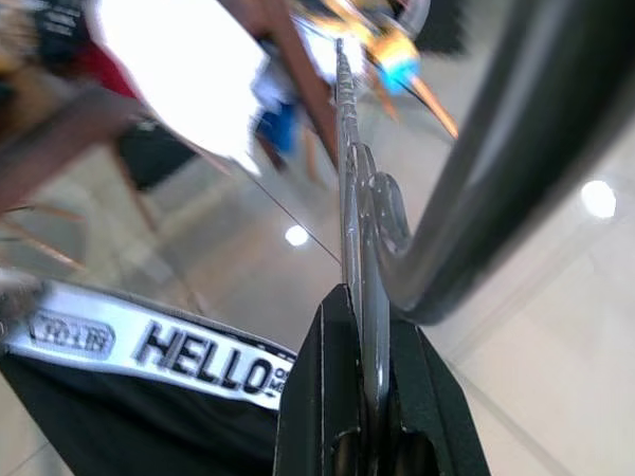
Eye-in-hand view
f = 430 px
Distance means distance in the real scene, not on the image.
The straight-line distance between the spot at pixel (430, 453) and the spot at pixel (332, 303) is 0.03 meters.
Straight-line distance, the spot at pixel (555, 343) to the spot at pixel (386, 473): 0.82 meters.
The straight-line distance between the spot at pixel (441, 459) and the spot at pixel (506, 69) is 0.05 meters.
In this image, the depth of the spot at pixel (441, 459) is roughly 0.06 meters.
